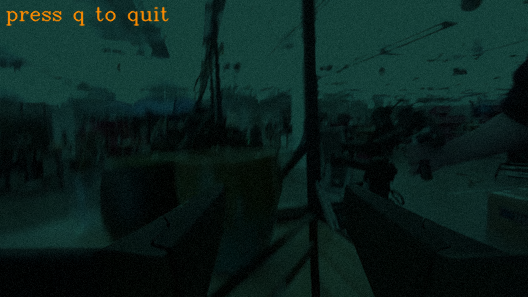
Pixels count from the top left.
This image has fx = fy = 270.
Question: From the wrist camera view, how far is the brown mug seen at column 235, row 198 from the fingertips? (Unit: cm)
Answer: Roughly 12.4cm.

